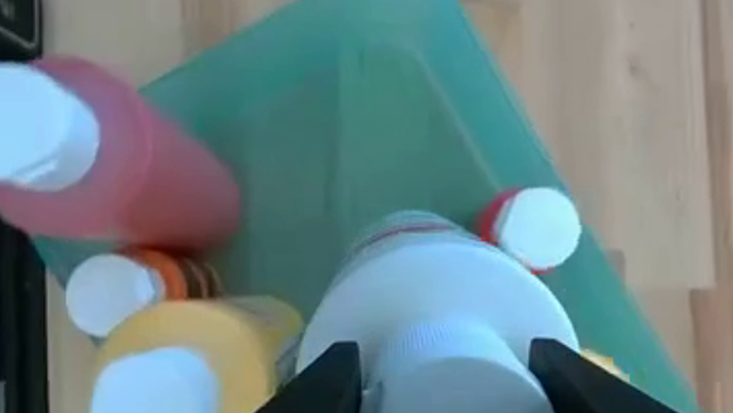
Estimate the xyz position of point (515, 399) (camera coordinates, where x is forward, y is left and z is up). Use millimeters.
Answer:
(85, -19, -25)

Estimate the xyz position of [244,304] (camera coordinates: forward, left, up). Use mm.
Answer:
(247, 44, -36)

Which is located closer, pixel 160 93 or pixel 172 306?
pixel 172 306

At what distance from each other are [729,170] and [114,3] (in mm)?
307

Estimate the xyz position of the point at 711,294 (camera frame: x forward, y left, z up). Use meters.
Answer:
(0.313, -0.166, -0.042)

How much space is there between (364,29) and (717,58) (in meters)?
0.173

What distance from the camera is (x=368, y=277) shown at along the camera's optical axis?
111mm

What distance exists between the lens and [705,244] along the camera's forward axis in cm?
31.6

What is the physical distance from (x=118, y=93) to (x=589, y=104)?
22.3 cm

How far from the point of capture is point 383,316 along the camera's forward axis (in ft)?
0.357

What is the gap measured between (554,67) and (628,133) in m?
0.048

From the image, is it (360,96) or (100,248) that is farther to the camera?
(360,96)

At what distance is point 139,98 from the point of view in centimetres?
19.5

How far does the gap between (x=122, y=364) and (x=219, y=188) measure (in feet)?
0.447

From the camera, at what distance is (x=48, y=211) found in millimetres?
180

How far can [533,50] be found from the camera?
32.8 centimetres

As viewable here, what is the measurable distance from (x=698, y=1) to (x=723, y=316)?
0.155 metres

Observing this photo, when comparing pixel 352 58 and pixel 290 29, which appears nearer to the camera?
pixel 290 29

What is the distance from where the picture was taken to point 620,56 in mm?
327

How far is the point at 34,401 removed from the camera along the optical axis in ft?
1.050

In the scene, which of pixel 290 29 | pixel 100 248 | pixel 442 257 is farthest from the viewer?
pixel 290 29

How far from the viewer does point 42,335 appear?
1.060 feet

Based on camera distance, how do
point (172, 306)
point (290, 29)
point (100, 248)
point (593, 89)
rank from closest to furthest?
point (172, 306), point (100, 248), point (290, 29), point (593, 89)
